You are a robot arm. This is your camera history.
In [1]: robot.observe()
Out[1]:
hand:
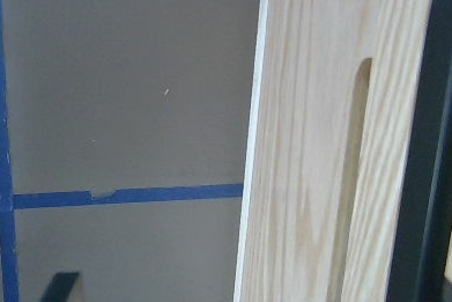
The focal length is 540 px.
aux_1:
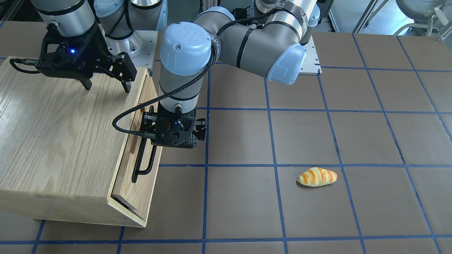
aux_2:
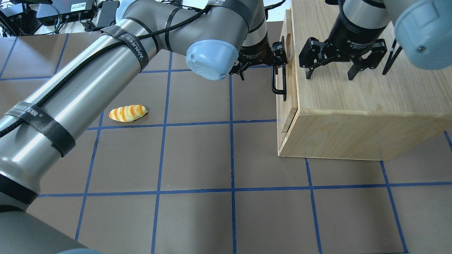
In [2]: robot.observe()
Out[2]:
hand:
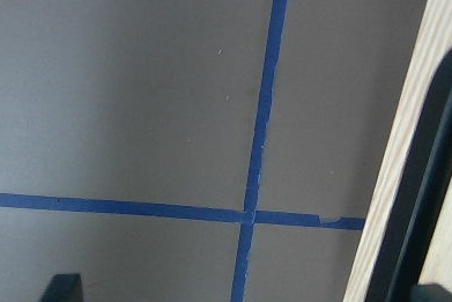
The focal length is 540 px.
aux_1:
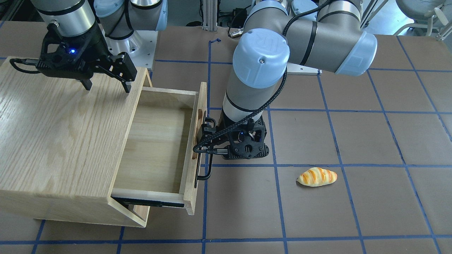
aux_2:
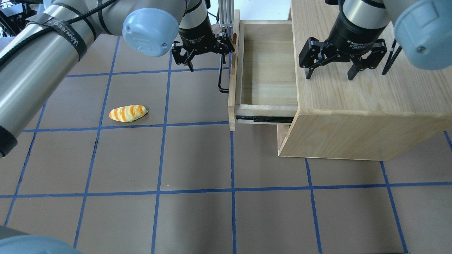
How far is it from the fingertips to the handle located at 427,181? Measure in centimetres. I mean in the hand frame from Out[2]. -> 6.0
